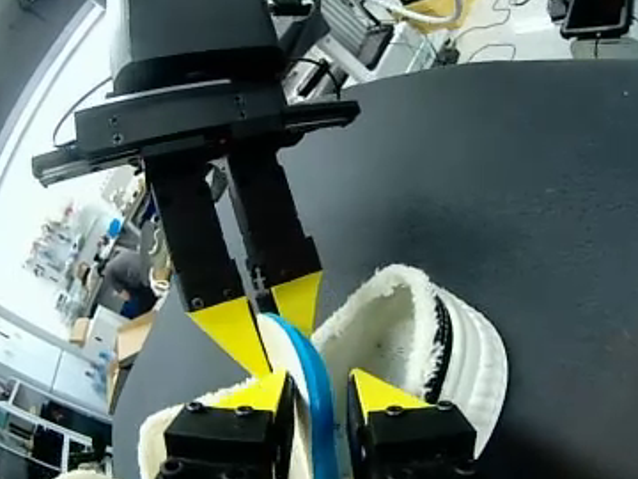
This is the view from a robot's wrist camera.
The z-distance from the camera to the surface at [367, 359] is 155 mm.
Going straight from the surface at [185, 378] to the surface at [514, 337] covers 362 mm.
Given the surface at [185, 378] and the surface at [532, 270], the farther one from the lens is the surface at [185, 378].
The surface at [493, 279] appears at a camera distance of 162 mm.
